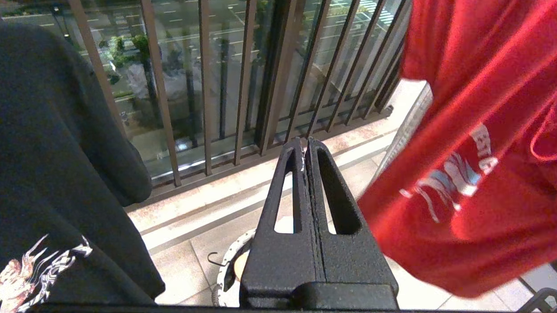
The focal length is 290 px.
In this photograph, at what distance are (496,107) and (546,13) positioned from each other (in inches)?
4.74

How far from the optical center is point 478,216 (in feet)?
1.645

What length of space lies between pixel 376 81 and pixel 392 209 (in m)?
0.862

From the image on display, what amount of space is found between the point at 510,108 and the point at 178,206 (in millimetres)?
1013

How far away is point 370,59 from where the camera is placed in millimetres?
1168

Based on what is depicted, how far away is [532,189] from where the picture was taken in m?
0.437

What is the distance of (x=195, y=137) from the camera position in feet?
3.344

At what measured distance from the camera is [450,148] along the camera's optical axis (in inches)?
18.48

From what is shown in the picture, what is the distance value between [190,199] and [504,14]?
1.034 m

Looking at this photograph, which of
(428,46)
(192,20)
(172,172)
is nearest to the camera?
(428,46)

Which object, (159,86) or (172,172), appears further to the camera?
(172,172)

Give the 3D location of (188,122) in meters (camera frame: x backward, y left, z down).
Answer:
(-0.935, 0.291, -0.111)

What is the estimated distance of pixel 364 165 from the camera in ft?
5.383

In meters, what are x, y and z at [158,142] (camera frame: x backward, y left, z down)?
(-0.931, 0.387, -0.046)

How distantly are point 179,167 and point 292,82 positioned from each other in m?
0.528

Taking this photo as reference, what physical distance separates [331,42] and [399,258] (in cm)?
73.2

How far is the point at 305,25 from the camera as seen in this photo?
2.895 ft

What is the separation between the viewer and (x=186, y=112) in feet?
2.939

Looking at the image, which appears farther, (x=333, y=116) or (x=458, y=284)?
(x=333, y=116)

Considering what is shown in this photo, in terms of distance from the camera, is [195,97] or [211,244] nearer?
[195,97]

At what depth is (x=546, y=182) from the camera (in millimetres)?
423

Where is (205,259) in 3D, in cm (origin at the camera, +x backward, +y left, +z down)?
(-119.7, 30.5, 43.1)

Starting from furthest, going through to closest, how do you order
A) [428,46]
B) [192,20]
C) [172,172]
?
[172,172]
[192,20]
[428,46]
